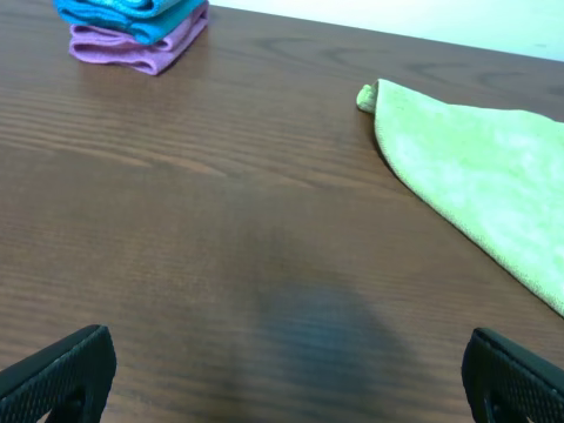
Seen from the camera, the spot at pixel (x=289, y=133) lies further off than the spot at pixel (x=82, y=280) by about 129 mm.
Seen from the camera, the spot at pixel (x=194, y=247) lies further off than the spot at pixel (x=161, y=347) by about 49 mm.
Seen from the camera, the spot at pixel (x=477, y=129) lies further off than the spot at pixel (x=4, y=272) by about 151 mm.
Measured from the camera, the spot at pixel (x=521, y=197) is 346 mm away.
